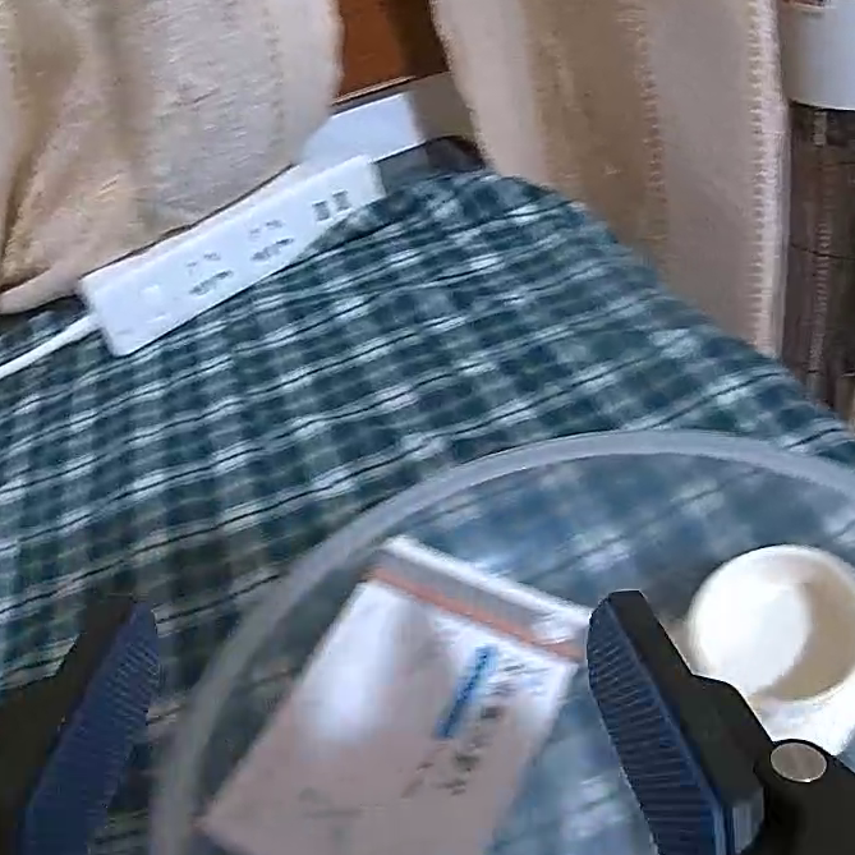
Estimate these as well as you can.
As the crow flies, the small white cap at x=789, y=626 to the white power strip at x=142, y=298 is three hundred fifty-eight millimetres.
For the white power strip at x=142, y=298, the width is forty-five millimetres.
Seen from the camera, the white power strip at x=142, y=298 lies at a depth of four hundred twenty-two millimetres.
